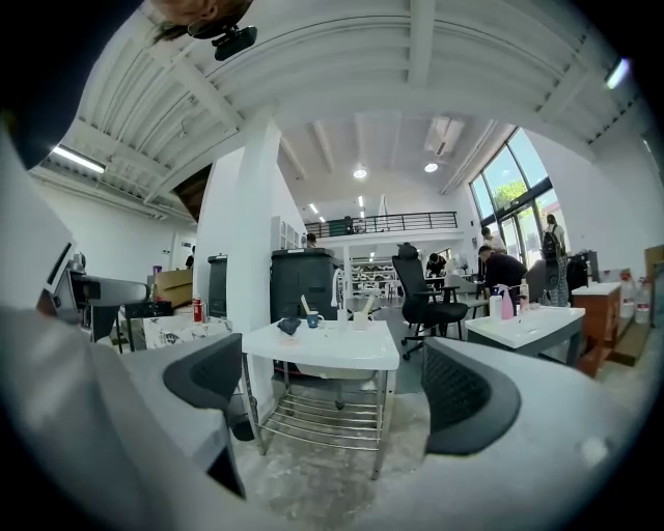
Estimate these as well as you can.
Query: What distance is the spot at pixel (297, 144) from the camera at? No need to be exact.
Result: The camera is 500 cm from the spot at pixel (297, 144).
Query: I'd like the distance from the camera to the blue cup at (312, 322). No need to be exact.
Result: Roughly 90 cm from the viewpoint.
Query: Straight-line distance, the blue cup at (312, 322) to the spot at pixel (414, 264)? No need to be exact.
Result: 133 cm
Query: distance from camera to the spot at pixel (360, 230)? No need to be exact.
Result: It's 652 cm away.
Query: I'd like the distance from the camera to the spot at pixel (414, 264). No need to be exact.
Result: Depth: 165 cm.
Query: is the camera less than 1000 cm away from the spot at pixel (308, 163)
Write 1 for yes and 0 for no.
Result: 1
